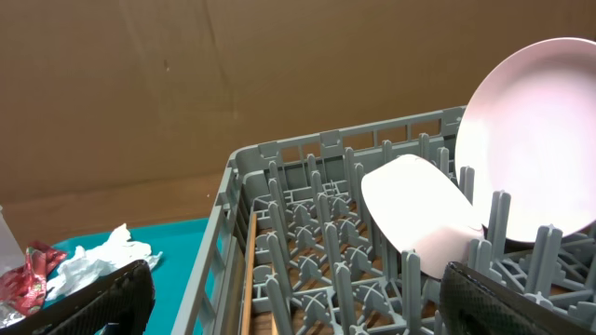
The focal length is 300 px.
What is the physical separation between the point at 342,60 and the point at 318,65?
43 mm

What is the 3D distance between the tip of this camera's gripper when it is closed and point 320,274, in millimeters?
228

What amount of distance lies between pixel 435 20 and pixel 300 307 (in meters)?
0.507

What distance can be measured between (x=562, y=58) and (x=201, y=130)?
0.549 m

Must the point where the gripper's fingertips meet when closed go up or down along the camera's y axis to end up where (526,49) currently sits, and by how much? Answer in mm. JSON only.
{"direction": "up", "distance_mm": 146}

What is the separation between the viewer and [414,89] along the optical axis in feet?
1.857

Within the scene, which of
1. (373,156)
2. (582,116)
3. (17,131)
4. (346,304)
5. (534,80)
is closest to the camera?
(346,304)

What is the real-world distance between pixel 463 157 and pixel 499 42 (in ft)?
1.047

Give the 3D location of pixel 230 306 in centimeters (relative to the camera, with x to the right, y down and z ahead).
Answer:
(-5.7, 12.4, 26.4)

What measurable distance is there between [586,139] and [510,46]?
36.7 centimetres

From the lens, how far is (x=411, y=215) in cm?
23.9

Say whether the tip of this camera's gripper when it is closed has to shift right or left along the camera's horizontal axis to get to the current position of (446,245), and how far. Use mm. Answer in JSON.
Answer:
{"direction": "right", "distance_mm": 116}

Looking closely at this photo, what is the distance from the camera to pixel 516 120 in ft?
1.026

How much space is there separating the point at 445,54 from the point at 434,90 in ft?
0.214

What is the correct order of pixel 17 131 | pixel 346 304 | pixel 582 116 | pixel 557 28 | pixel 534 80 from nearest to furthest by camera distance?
1. pixel 346 304
2. pixel 582 116
3. pixel 534 80
4. pixel 557 28
5. pixel 17 131

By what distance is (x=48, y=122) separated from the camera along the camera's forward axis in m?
0.614

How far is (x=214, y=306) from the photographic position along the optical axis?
236mm

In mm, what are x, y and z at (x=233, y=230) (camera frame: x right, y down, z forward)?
(-68, 70, 331)

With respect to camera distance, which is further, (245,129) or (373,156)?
(245,129)

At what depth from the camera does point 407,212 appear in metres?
0.241

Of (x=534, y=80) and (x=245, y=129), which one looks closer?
(x=534, y=80)

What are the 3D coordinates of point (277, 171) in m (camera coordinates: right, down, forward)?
(-0.026, 0.008, 0.450)

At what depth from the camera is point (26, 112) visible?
0.606 metres

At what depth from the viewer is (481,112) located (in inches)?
13.57

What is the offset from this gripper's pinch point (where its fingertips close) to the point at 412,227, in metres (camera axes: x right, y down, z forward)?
(0.091, 0.013, 0.140)

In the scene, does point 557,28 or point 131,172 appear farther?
point 131,172

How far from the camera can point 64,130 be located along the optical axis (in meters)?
0.620
